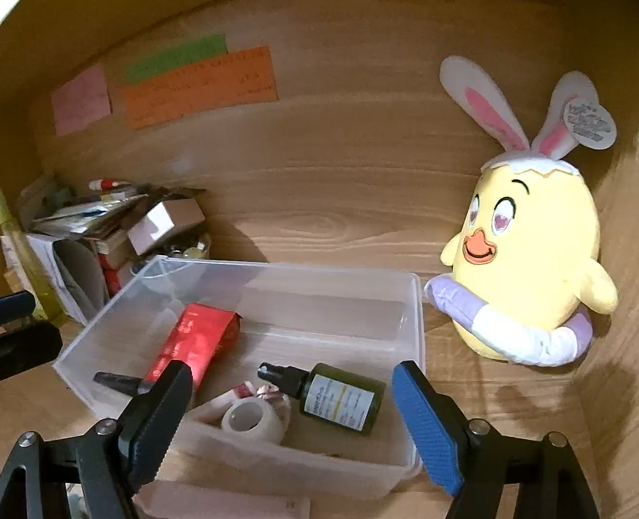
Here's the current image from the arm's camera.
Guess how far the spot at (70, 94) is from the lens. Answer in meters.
0.295
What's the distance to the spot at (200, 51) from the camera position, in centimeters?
26.5
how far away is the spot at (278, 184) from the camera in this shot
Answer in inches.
13.5
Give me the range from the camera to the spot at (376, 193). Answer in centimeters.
32.8
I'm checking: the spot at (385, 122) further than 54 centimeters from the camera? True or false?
false
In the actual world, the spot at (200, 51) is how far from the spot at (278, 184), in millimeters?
191
